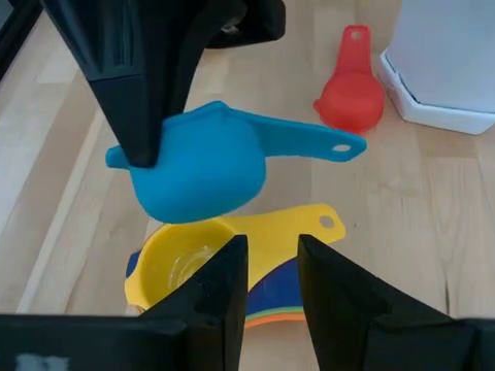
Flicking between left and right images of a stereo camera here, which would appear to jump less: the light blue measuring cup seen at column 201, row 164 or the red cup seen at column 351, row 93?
the red cup
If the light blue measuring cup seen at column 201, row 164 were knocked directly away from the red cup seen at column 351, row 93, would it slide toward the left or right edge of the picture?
left
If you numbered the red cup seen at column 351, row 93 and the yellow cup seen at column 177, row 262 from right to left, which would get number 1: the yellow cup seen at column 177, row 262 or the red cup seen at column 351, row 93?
the red cup
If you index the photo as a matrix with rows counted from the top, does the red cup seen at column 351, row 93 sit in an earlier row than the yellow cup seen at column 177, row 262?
yes
